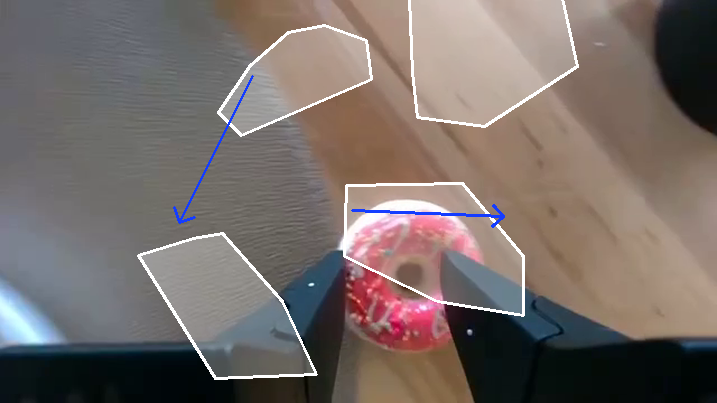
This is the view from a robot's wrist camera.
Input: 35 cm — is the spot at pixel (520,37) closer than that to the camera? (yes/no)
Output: Yes.
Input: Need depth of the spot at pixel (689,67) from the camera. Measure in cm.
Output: Roughly 13.7 cm.
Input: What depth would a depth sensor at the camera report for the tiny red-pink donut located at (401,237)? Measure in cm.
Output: Roughly 10.9 cm.
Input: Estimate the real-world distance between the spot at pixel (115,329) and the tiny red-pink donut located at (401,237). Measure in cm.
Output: Roughly 9.6 cm.
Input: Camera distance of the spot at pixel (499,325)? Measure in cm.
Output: Roughly 7.0 cm.
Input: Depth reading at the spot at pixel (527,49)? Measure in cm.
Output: Roughly 14.3 cm.
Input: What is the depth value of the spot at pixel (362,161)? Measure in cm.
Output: Roughly 13.1 cm.
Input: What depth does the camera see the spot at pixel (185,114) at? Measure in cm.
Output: Roughly 12.7 cm.
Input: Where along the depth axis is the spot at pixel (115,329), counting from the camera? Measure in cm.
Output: Roughly 11.6 cm.
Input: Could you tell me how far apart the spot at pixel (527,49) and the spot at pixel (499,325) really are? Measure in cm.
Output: Roughly 11.7 cm.
